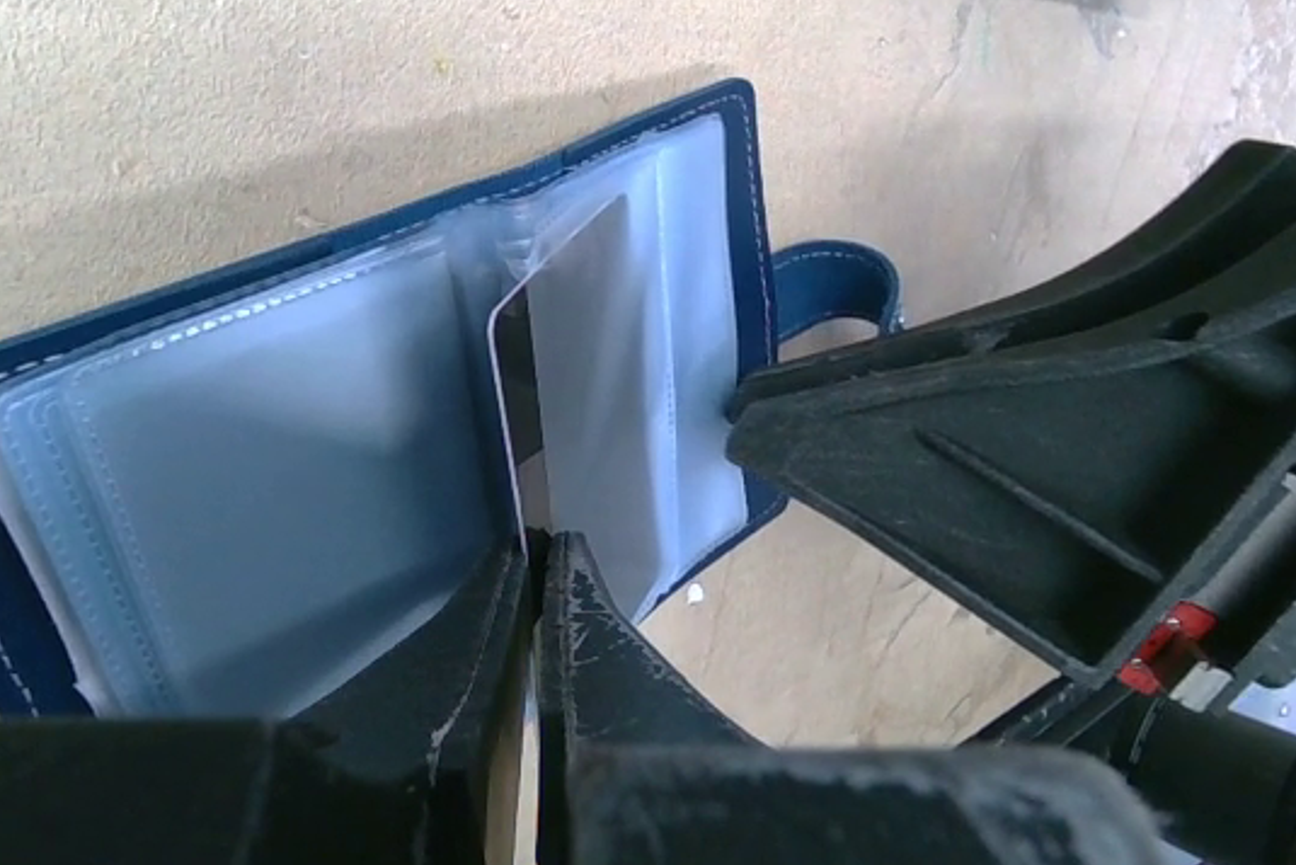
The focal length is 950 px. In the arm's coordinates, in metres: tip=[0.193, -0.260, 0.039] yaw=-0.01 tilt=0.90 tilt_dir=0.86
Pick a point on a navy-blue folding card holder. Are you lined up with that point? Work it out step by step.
Navy-blue folding card holder: at (253, 434)
Where the gripper would land if lowered straight down: (441, 510)
Gap right in the picture ≈ -0.040 m
Gap up in the picture ≈ 0.024 m
Picture right, in the arm's axes = (cos(yaw), sin(yaw)) = (cos(-0.01), sin(-0.01)) = (1.000, -0.010)
Picture up, in the arm's axes = (-sin(yaw), cos(yaw)) = (0.010, 1.000)
Move = gap right × picture right + gap up × picture up = -0.040 × (1.000, -0.010) + 0.024 × (0.010, 1.000) = (-0.040, 0.024) m
Target = tip + move = (0.193, -0.260) + (-0.040, 0.024) = (0.153, -0.236) m
Distance to move = √((-0.040)² + 0.024²) = 0.047 m
Lined up (within 0.02 m)? 0.047 ≥ 0.02, so no
